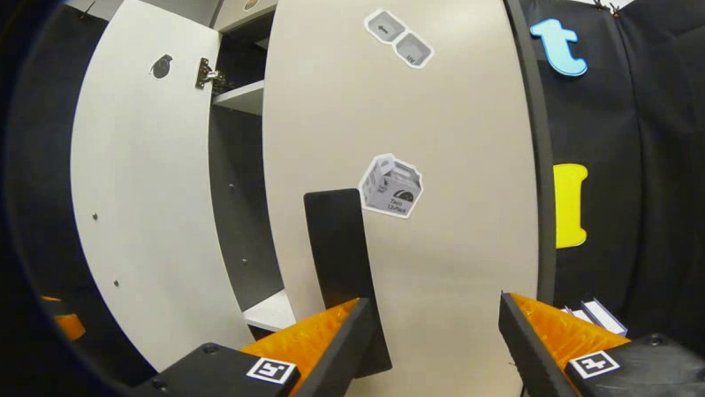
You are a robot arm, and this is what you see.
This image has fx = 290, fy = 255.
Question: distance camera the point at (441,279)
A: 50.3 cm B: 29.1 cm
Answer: B

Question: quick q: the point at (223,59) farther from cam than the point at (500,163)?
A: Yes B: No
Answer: A

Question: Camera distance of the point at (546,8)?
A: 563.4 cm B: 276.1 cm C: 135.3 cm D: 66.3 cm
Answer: D

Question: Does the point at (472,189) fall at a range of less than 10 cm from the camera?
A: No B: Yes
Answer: A

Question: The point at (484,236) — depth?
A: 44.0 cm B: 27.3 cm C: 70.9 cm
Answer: B

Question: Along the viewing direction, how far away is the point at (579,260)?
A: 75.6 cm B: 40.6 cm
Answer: A

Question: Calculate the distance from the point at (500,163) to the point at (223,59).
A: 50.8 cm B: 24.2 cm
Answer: A

